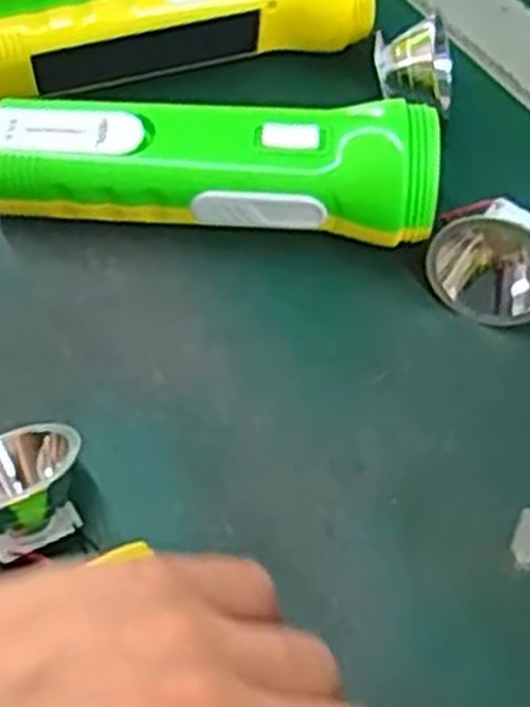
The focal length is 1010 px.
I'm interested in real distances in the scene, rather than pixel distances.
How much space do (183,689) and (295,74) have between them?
283 millimetres

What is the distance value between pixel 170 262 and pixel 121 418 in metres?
0.064

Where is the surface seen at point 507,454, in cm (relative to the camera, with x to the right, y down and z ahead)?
(8.1, 3.3, 35.6)

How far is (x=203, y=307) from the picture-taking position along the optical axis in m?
0.372

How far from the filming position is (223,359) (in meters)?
0.364

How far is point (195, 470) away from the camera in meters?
0.345

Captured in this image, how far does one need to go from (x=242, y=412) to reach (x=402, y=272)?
8.1 centimetres

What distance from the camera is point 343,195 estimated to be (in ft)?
1.177

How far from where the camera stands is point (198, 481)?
34.3cm

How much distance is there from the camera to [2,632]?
0.230m

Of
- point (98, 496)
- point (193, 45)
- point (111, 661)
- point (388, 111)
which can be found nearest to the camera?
point (111, 661)

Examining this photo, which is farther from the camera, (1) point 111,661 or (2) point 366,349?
(2) point 366,349

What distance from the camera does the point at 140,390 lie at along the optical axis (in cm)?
35.6

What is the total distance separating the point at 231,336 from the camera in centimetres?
36.8

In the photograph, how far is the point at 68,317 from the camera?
36.4 centimetres

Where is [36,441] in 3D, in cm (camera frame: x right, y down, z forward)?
(-7.6, 2.9, 33.4)

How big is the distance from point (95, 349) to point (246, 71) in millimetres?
146

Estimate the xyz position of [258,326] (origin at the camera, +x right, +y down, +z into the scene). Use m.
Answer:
(-0.003, -0.010, 0.370)

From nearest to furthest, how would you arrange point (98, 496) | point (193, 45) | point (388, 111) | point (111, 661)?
point (111, 661)
point (98, 496)
point (388, 111)
point (193, 45)

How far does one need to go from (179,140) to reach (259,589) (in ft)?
0.560

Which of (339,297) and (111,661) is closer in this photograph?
(111,661)

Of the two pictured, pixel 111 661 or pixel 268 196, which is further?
pixel 268 196
